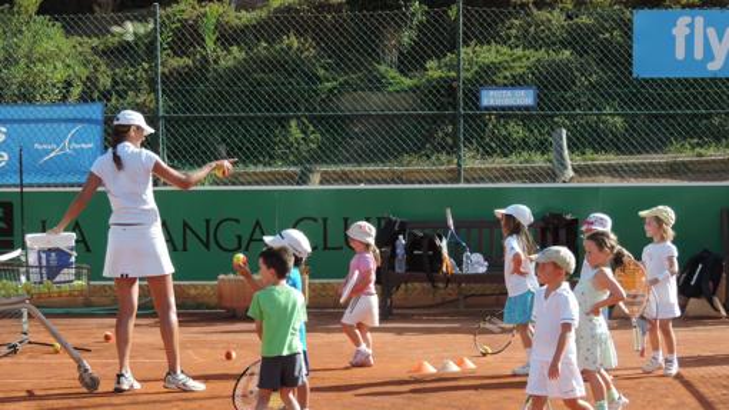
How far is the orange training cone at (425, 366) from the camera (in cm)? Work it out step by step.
Opposite edges: (410, 370), (436, 370)
Real size ≈ 19.8 cm
Size in the image = 436 - 410 = 26 px
Focal length ≈ 1400 px
Distance from the camera = focal length * real size / size in the image = 1400 * 19.8 / 26 = 1066.2 cm
